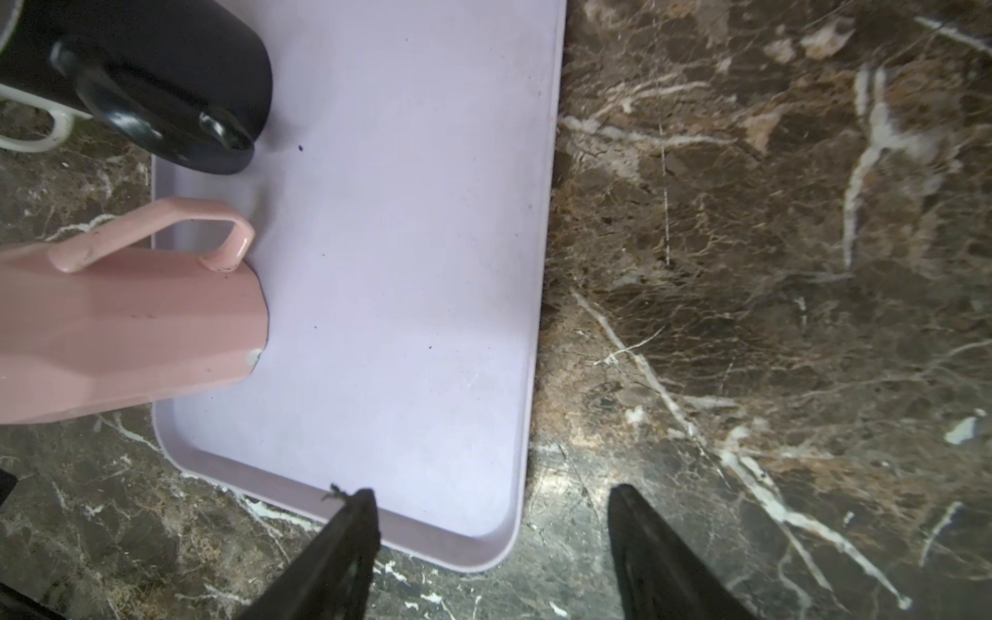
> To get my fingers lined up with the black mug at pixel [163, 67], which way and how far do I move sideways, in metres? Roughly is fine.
In the left-right direction, the black mug at pixel [163, 67] is displaced from the claw by 0.16 m to the left.
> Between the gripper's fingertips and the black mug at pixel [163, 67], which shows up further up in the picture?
The black mug at pixel [163, 67] is further up in the picture.
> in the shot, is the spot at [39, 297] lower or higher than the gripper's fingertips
The spot at [39, 297] is higher in the shot.
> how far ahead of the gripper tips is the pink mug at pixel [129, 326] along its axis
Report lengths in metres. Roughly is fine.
The forward offset of the pink mug at pixel [129, 326] from the gripper's fingertips along the approach axis is 0.08 m.
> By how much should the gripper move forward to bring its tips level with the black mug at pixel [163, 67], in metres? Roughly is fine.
The forward offset of the black mug at pixel [163, 67] from the gripper's fingertips along the approach axis is 0.14 m.
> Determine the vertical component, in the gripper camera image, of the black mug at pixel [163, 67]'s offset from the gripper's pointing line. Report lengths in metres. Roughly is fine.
In the wrist view, the vertical jog that puts the tool tip in line with the black mug at pixel [163, 67] is 0.11 m up.
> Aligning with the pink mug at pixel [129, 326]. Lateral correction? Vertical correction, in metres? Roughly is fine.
Pointing the fingers straight at the pink mug at pixel [129, 326] calls for a shift of 0.17 m to the left and 0.01 m up.
